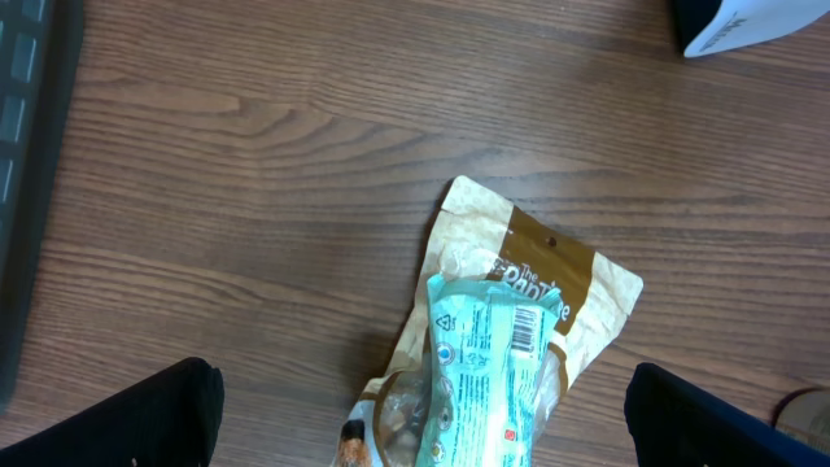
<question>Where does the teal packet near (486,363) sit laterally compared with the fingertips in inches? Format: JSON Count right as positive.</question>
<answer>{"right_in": 1.6}</answer>
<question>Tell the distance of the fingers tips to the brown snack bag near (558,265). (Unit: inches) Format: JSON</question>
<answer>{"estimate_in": 7.9}</answer>
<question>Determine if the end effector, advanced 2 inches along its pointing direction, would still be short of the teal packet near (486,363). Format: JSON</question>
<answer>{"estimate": true}</answer>
